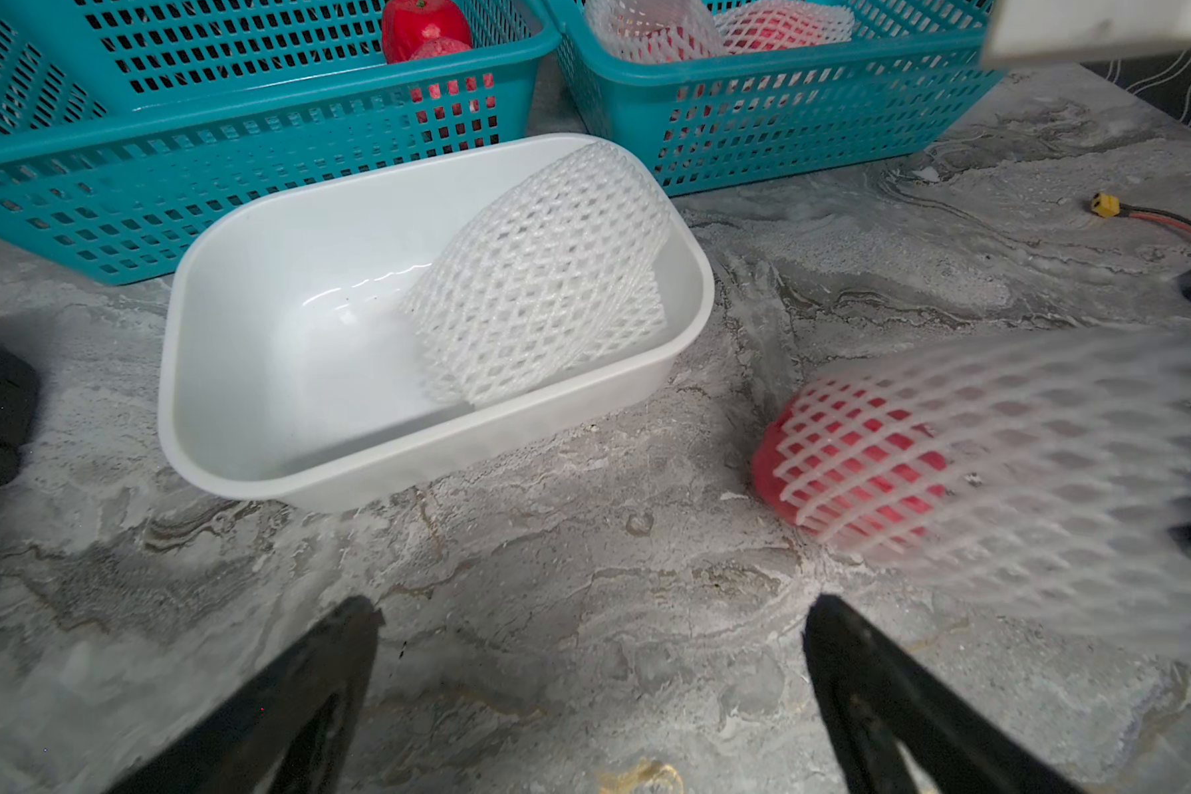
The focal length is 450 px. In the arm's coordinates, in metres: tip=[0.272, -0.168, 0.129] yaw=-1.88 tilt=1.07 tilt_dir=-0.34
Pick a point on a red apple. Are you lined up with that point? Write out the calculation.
Red apple: at (858, 465)
Spot straight below the gripper: (582, 663)
Offset right in the image ≈ 0.098 m
Offset up in the image ≈ 0.053 m
Image right, in the arm's axes = (cos(yaw), sin(yaw)) = (cos(-1.88), sin(-1.88)) = (-0.304, -0.953)
Image up, in the arm's axes = (-sin(yaw), cos(yaw)) = (0.953, -0.304)
Move = offset right × image right + offset up × image up = 0.098 × (-0.304, -0.953) + 0.053 × (0.953, -0.304) = (0.021, -0.110) m
Goal = tip + move = (0.272, -0.168) + (0.021, -0.110) = (0.293, -0.278) m
Distance to move = √(0.021² + (-0.110)²) = 0.112 m
Lined up (within 0.02 m)? 0.112 ≥ 0.02, so no
